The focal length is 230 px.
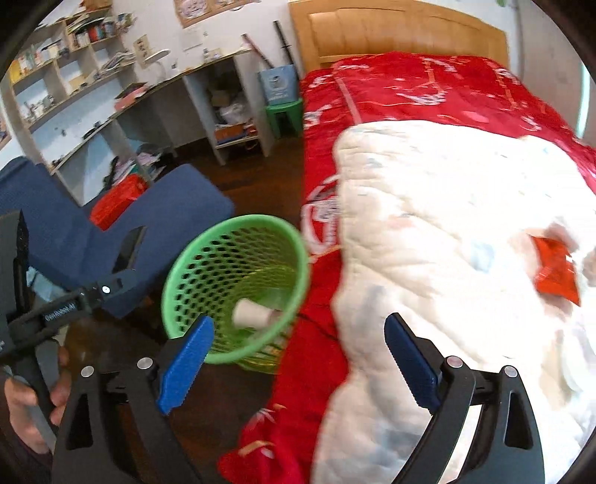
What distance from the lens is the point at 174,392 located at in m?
0.062

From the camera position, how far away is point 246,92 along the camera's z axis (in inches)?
43.18

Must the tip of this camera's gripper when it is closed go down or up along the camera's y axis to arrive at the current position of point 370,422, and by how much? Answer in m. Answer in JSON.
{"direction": "down", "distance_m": 0.094}

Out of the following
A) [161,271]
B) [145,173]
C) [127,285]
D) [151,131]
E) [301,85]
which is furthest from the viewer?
[151,131]

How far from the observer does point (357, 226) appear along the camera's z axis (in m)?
0.260

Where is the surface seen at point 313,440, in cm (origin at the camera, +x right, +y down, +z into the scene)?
(1.5, 17.4, 16.0)

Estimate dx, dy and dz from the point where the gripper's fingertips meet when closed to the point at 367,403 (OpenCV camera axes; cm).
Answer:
(5.5, 8.3, 1.9)

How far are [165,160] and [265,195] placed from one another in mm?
1383

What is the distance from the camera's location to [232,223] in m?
0.423

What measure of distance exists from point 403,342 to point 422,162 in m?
0.303

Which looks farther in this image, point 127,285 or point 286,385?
point 286,385

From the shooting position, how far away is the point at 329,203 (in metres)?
0.383

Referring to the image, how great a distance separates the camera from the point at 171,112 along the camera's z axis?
156.5cm

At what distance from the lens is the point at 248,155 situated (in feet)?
5.033

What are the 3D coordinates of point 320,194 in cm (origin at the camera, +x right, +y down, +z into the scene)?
(4.3, -11.0, 41.6)

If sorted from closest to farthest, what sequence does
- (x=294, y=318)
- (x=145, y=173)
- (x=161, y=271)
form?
(x=294, y=318) < (x=161, y=271) < (x=145, y=173)

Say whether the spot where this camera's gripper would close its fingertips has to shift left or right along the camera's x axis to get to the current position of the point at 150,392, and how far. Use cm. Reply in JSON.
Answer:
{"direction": "left", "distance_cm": 4.8}

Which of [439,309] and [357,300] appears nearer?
[439,309]

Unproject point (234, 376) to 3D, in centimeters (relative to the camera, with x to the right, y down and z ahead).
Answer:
(-20.8, 41.1, 66.8)

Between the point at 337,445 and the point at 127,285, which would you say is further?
the point at 127,285

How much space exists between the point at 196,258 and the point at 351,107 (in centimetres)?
56.1

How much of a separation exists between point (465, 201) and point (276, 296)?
1.514 ft

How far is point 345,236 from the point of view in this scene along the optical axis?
0.897 feet

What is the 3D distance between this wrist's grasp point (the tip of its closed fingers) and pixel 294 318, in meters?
0.164

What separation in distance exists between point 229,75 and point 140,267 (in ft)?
5.338

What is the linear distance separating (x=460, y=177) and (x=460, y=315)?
0.223 m

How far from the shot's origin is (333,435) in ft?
0.483
